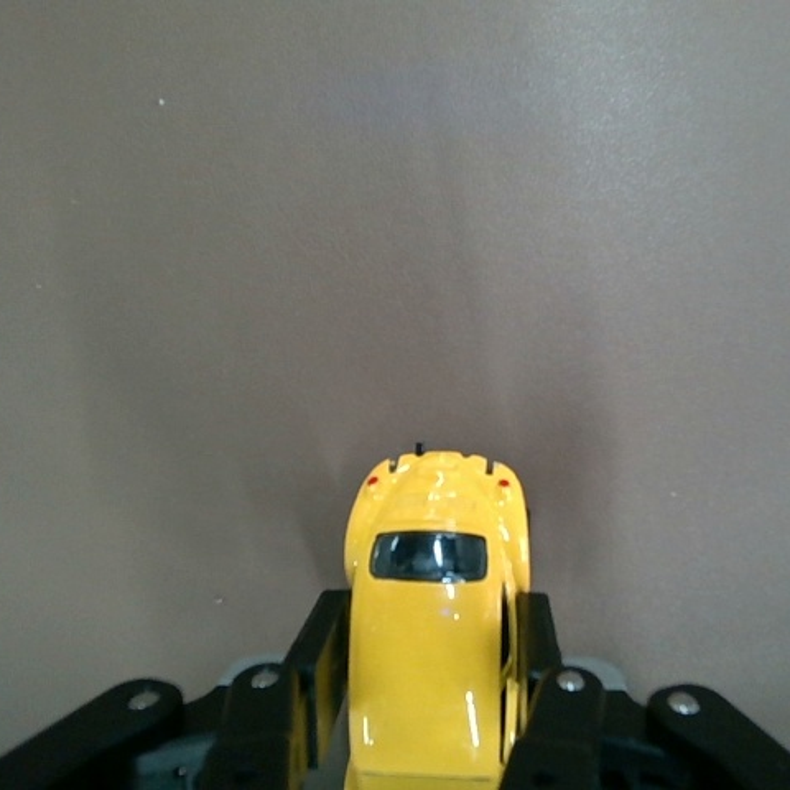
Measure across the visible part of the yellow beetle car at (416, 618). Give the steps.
Real size ≈ 3.6 cm
Endpoints: (351, 618), (515, 618)
Size in the image = 515 − 351 = 164 px
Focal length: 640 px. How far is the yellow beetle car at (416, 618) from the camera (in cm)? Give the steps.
Distance = focal length × real size / size in the image = 640 × 3.6 / 164 = 14.0 cm
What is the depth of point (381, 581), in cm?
13.6
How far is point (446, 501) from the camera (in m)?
0.144
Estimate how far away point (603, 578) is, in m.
0.166
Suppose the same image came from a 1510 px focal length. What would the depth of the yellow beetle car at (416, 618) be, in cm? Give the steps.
Distance = focal length × real size / size in the image = 1510 × 3.6 / 164 = 33.1 cm
